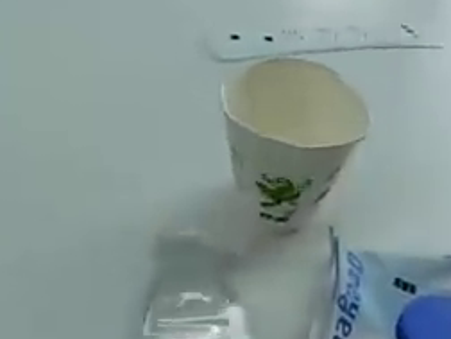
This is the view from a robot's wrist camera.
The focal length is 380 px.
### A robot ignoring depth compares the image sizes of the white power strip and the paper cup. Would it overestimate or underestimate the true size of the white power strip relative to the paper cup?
underestimate

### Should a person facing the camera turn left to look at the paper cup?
yes

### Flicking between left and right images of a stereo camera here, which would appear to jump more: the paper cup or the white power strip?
the paper cup

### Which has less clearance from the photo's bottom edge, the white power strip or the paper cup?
the paper cup

